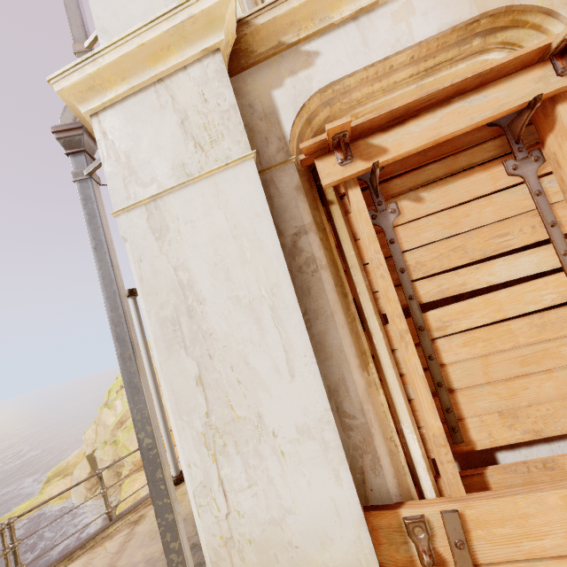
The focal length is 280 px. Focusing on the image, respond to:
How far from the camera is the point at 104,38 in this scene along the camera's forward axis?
6.77 ft

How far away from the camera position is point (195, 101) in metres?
1.76

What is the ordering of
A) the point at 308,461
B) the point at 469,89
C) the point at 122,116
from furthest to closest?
the point at 122,116 → the point at 469,89 → the point at 308,461

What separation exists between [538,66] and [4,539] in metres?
7.99

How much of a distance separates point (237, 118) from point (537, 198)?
186cm

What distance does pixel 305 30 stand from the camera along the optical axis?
5.99 feet

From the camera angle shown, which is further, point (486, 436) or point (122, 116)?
point (122, 116)

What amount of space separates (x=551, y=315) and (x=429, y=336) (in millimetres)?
689

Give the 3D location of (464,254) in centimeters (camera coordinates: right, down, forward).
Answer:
(115, -18, 180)

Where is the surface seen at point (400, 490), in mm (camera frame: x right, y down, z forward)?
(701, 1245, 1706)

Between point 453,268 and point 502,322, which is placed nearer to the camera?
point 502,322

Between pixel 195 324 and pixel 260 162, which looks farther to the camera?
pixel 260 162

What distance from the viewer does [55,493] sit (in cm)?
2777

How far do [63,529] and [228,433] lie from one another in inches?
1343

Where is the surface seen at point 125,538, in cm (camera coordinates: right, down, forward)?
(-269, 433, 482)

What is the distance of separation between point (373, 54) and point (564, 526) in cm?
282

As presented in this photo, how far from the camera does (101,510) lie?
24.5 metres

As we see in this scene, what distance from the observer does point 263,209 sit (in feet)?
5.38

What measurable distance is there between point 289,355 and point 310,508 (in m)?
0.82

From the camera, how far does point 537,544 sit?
4.80 feet

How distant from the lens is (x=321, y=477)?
152cm

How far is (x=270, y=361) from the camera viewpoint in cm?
160

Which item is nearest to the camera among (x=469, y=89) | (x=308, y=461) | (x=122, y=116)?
(x=308, y=461)
